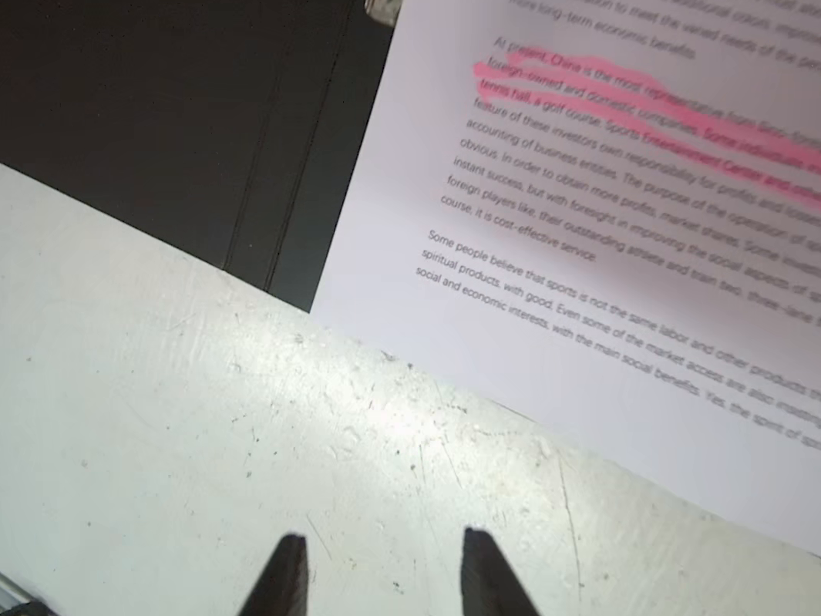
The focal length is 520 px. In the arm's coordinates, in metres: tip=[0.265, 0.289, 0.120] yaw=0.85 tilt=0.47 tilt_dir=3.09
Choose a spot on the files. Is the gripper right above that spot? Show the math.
Files: pixel (708, 208)
Spot straight below the gripper: (457, 382)
Gap right in the image ~ 0.077 m
Gap up in the image ~ 0.060 m
Image right, in the arm's axes = (cos(yaw), sin(yaw)) = (cos(0.85), sin(0.85)) = (0.660, 0.751)
Image up, in the arm's axes = (-sin(yaw), cos(yaw)) = (-0.751, 0.660)
Move = gap right * image right + gap up * image up = 0.077 * (0.660, 0.751) + 0.060 * (-0.751, 0.660) = (0.006, 0.097) m
Target = tip + move = (0.265, 0.289) + (0.006, 0.097) = (0.271, 0.386) m
Length of the move = sqrt(0.006**2 + 0.097**2) = 0.097 m
Lined up (within 0.02 m)? 0.097 >= 0.02, so no
